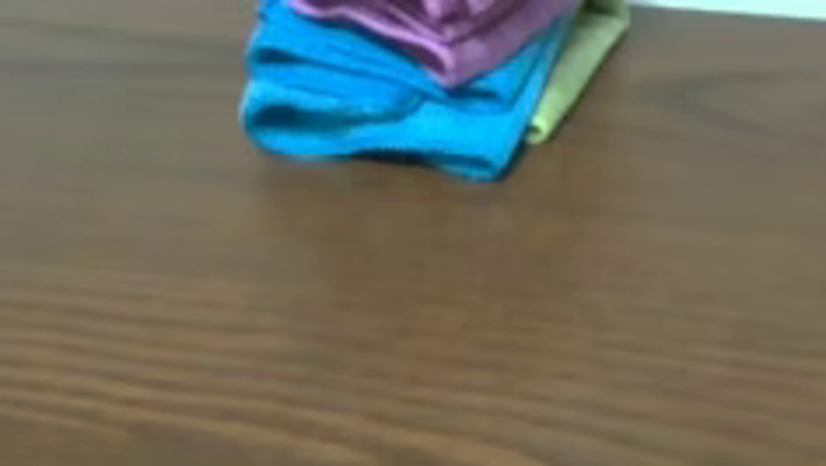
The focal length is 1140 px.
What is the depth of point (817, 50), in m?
0.564
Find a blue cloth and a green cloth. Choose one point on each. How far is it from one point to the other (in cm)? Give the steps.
Blue cloth: at (344, 103), depth: about 45.2 cm
Green cloth: at (586, 57), depth: about 52.7 cm
Difference across the image: about 10.3 cm
Depth difference = 52.7 - 45.2 = 7.5 cm
Total distance = sqrt(difference across the image^2 + depth difference^2) = sqrt(10.3^2 + 7.5^2) = 12.7 cm
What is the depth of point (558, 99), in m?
0.498
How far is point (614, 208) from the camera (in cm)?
44.6
